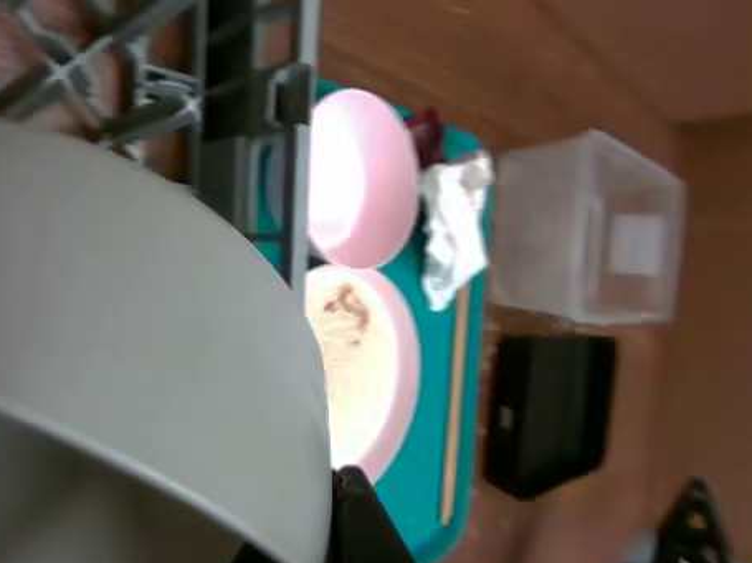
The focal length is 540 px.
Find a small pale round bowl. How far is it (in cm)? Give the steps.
Location: (362, 147)
Opposite edges: (362, 91), (362, 268)
Span in pixels = 268 - 91 = 177 px
Actual span: about 11.8 cm
Distance = focal length * actual span / span in pixels = 540 * 11.8 / 177 = 36.0 cm
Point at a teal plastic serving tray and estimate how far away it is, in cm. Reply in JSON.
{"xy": [410, 484], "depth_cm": 50.6}
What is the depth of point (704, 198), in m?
0.990
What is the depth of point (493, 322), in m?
0.589
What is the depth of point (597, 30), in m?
0.664
